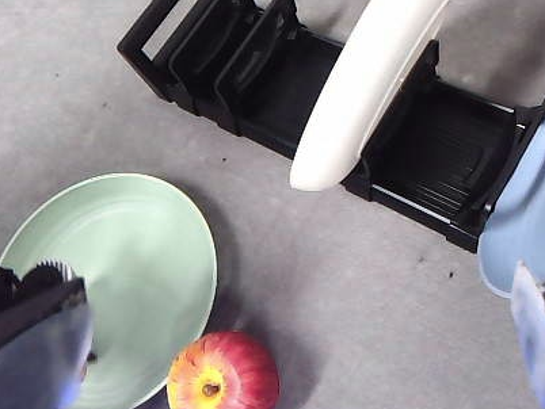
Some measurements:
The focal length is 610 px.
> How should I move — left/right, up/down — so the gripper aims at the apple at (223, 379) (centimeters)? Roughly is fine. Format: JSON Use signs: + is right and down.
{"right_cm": -5, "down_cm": 19}
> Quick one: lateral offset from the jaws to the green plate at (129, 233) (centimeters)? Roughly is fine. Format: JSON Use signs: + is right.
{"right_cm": -15}
